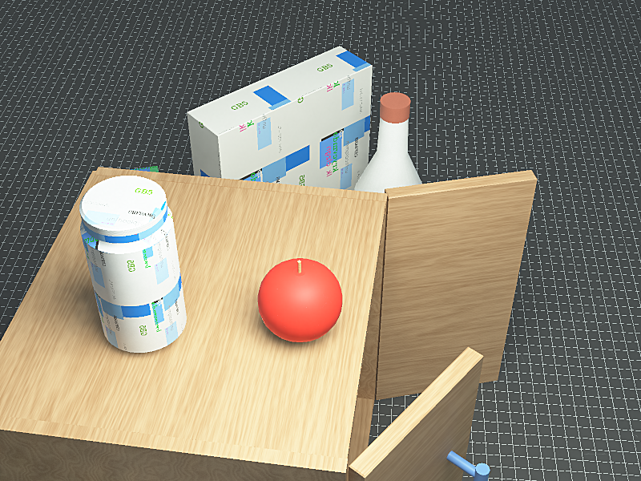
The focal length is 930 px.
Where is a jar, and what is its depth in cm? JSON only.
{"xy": [133, 263], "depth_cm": 62.3}
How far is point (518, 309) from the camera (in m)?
1.123
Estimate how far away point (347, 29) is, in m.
1.630
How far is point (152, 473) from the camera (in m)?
0.646
